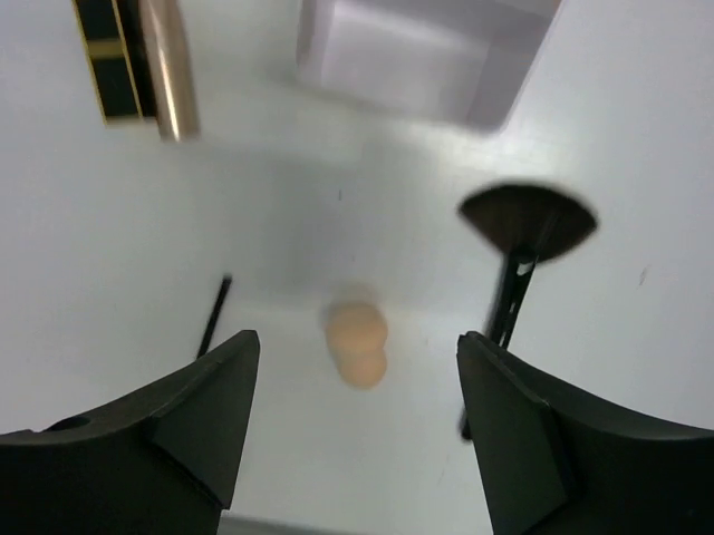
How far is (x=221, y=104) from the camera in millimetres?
250

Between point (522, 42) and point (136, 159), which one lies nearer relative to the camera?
point (522, 42)

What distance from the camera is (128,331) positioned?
301 millimetres

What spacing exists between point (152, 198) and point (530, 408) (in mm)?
257

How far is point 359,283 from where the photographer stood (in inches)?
11.25

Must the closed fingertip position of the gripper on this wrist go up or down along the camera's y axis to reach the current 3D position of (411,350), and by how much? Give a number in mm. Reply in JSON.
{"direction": "down", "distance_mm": 32}

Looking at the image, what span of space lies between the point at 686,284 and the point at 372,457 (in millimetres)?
249

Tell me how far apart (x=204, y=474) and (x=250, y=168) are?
20.0 cm

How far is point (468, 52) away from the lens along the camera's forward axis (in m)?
0.24

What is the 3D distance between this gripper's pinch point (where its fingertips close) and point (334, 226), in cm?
13.5

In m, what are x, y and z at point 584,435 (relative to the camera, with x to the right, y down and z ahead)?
(0.033, 0.024, 0.065)

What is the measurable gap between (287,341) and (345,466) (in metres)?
0.12

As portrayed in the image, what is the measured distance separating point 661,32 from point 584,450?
0.857 ft

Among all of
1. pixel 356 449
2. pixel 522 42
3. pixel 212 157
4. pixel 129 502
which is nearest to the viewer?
pixel 129 502

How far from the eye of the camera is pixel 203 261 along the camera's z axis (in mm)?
283

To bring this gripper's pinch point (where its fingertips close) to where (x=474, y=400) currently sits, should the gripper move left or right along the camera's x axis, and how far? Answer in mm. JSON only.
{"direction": "right", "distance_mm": 34}

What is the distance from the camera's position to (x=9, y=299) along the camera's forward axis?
295 mm

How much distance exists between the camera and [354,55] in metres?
0.24

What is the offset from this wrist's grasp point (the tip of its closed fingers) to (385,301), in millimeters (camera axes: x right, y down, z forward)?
(16, -3, 141)

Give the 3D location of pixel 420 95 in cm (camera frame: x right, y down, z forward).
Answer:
(3.1, -10.0, 24.6)

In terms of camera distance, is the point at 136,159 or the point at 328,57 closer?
the point at 328,57

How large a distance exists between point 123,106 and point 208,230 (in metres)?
0.08

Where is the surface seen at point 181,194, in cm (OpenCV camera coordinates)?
(-11.3, -4.8, 26.8)

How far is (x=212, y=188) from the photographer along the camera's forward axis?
0.873 ft

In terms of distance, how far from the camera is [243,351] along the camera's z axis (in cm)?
12.7

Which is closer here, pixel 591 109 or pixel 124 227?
pixel 591 109

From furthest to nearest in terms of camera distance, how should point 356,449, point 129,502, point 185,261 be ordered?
1. point 356,449
2. point 185,261
3. point 129,502
